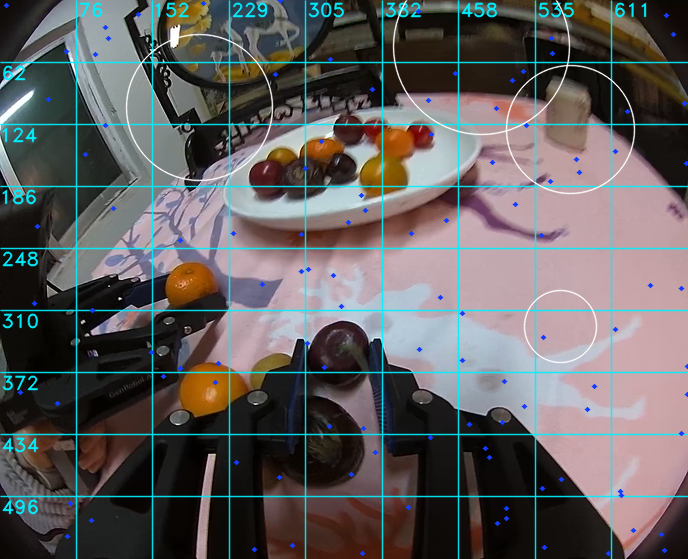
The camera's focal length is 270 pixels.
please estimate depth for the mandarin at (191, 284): 161 millimeters.
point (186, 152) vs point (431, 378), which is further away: Point (186, 152).
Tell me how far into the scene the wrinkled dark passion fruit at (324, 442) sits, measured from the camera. 87 millimeters.
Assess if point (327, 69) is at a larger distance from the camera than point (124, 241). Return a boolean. True
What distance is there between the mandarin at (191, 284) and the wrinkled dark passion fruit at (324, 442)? 134 millimeters.
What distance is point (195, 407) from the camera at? 103 millimeters.
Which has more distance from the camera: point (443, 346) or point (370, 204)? Point (370, 204).
